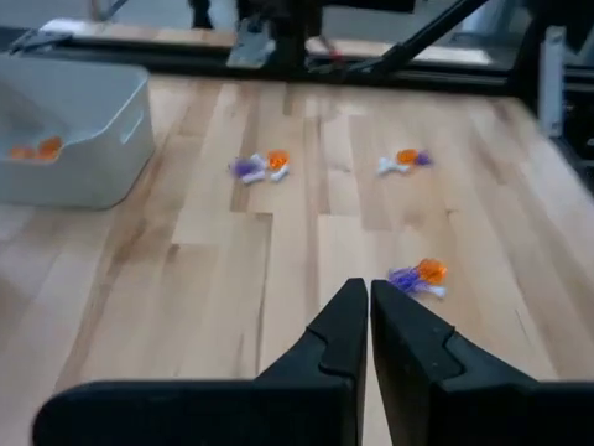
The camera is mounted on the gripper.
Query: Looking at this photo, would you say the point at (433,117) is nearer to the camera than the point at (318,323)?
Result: no
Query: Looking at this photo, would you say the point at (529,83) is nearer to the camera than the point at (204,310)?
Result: no
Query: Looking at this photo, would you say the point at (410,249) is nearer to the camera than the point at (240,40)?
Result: yes
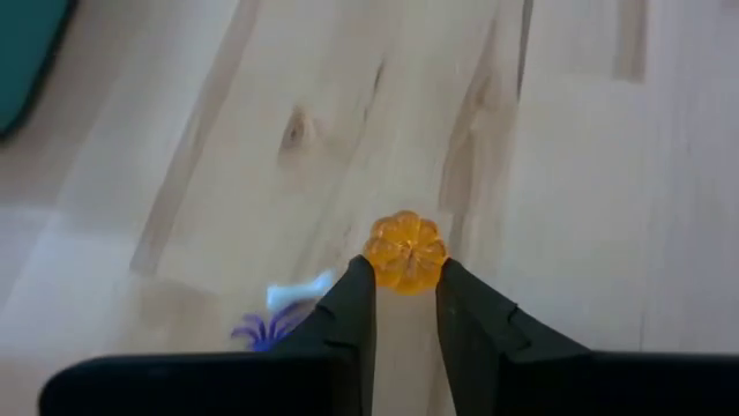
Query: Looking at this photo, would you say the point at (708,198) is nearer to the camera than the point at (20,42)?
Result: yes
